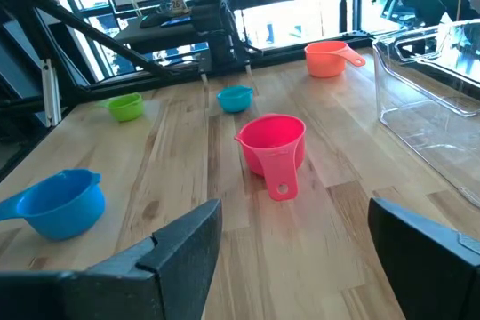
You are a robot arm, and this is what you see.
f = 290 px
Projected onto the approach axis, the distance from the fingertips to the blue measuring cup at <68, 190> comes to 20.5 centimeters.
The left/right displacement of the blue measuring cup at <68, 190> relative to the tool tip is 24.9 centimeters to the left.
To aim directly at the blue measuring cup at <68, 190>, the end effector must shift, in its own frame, down.
